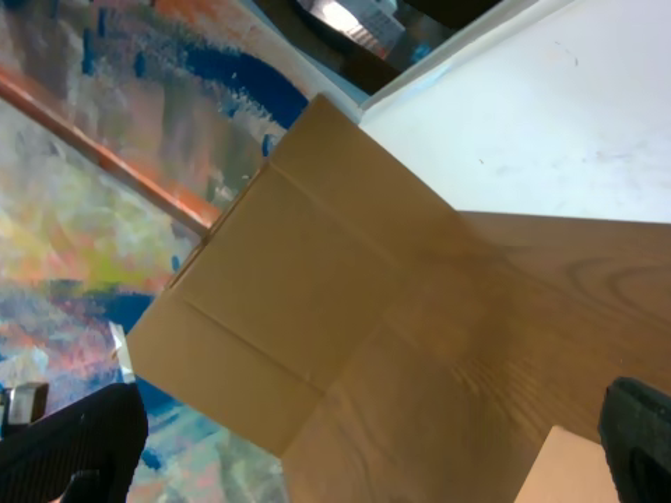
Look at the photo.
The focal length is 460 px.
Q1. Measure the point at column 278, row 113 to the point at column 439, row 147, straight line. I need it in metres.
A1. About 0.429 metres.

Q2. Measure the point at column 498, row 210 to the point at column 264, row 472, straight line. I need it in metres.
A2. About 0.917 metres.

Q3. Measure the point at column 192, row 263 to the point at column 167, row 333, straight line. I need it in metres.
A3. About 0.182 metres.

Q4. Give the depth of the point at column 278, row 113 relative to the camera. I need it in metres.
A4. About 1.128 metres.

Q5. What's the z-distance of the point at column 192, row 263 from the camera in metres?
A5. About 1.117 metres.

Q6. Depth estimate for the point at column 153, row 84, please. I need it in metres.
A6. About 1.063 metres.

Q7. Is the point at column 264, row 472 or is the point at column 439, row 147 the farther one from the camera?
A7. The point at column 264, row 472.

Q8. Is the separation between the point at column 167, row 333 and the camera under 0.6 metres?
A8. No.

